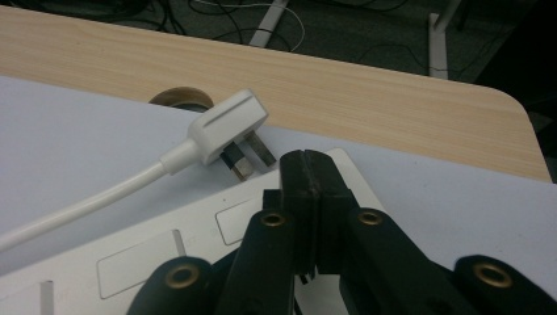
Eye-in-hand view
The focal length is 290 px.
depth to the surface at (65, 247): 13.0 centimeters
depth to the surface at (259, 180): 11.6 centimeters
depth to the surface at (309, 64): 23.7 centimeters
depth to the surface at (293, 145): 16.0 centimeters
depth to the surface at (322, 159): 9.6 centimeters
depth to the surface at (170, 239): 10.5 centimeters
